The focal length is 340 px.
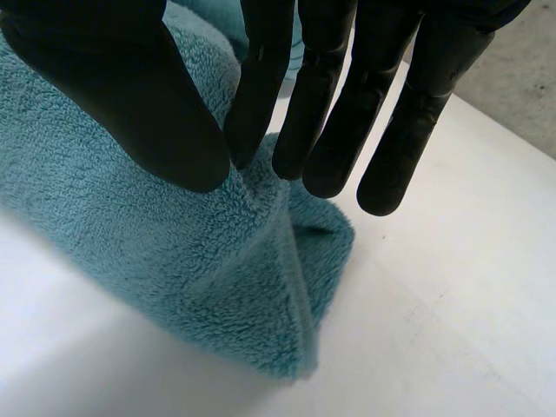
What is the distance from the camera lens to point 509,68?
1.870 ft

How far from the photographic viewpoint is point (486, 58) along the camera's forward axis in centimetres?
58.6

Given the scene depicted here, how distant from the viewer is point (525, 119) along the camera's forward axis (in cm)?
57.9

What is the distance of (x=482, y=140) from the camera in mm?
482

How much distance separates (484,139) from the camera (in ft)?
1.607

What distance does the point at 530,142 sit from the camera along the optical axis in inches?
23.01

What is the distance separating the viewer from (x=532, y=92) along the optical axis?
1.842 feet

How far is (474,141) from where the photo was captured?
463 mm
